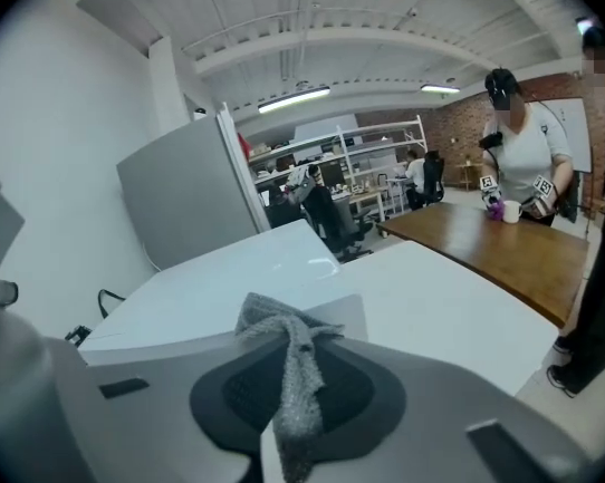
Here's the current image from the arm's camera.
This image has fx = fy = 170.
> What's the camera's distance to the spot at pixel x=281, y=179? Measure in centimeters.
Roughly 306.8cm from the viewpoint.
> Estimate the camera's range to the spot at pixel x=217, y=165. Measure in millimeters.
It's about 610mm away.
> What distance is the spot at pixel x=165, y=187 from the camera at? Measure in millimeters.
Around 574mm.
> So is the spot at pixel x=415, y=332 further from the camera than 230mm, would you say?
Yes
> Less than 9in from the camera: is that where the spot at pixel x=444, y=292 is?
No
